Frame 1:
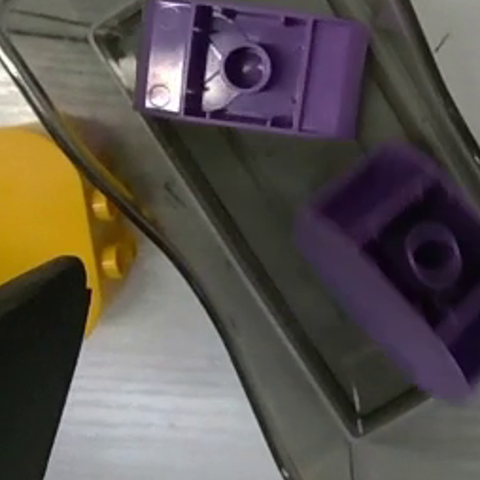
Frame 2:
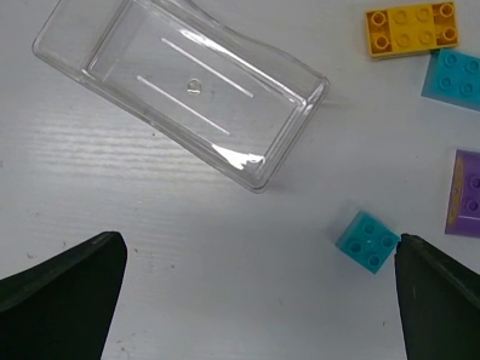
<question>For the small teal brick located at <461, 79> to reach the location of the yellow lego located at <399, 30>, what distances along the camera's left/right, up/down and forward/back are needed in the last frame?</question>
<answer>4.3 centimetres left / 3.3 centimetres up / 0.2 centimetres back</answer>
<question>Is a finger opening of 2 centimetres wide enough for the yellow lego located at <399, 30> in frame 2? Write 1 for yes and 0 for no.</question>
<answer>0</answer>
